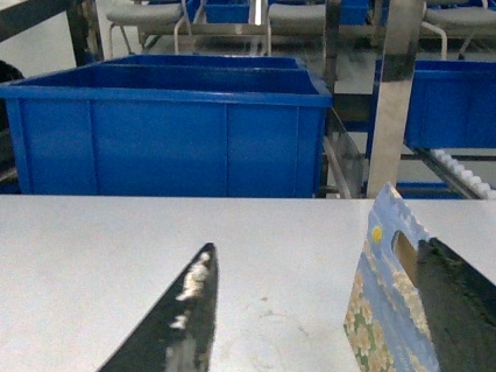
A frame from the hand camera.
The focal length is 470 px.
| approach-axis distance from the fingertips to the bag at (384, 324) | 147 mm. |
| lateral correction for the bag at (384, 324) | Right. |
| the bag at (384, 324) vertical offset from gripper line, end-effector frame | 208 mm down. |
